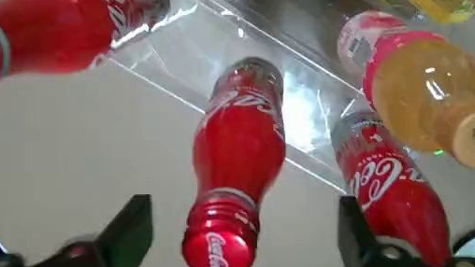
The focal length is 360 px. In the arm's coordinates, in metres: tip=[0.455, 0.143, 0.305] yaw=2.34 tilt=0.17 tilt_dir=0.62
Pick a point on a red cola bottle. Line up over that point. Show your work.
Red cola bottle: pixel (240, 138)
Where the gripper would land: (247, 204)
Error right in the image ≈ -0.005 m
Error up in the image ≈ 0.020 m
Image right, in the arm's axes = (cos(yaw), sin(yaw)) = (cos(2.34), sin(2.34)) = (-0.696, 0.718)
Image up, in the arm's axes = (-sin(yaw), cos(yaw)) = (-0.718, -0.696)
Move = error right × image right + error up × image up = -0.005 × (-0.696, 0.718) + 0.020 × (-0.718, -0.696) = (-0.011, -0.018) m
Target = tip + move = (0.455, 0.143) + (-0.011, -0.018) = (0.444, 0.125) m
Length of the move = √((-0.011)² + (-0.018)²) = 0.021 m
Already lined up (within 0.02 m)? 0.021 ≥ 0.02, so no
